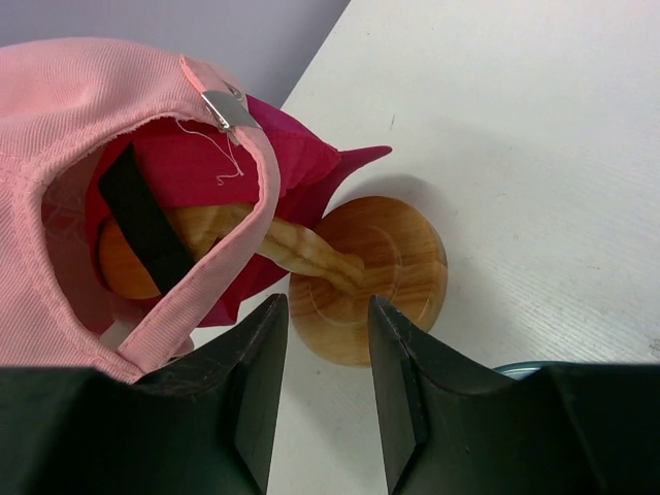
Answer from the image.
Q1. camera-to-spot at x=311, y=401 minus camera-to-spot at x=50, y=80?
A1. 21.5 cm.

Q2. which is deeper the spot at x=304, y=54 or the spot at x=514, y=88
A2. The spot at x=304, y=54.

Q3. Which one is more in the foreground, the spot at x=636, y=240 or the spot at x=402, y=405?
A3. The spot at x=402, y=405.

